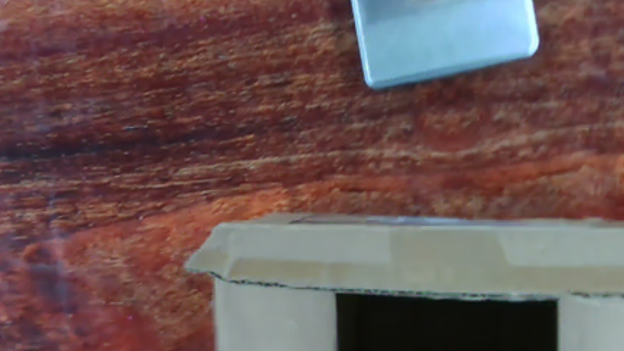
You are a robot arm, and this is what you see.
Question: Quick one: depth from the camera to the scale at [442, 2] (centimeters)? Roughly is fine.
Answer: 41 centimeters

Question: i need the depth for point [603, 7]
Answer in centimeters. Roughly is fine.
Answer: 41 centimeters

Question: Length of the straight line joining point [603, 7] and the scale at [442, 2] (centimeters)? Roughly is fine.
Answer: 10 centimeters

